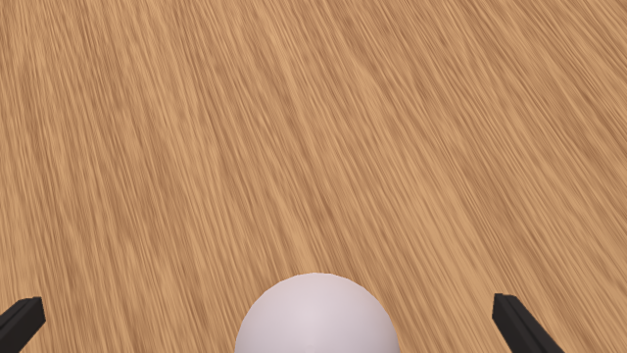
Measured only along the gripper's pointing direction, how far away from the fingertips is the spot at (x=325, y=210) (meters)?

Roughly 0.151 meters.

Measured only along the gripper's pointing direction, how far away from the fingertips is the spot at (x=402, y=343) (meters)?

Roughly 0.106 meters.

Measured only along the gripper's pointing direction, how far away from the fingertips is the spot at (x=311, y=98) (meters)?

Roughly 0.196 meters.

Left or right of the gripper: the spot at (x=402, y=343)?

Right.

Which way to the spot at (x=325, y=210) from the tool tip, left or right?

Right.

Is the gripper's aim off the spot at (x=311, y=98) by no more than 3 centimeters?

Yes.

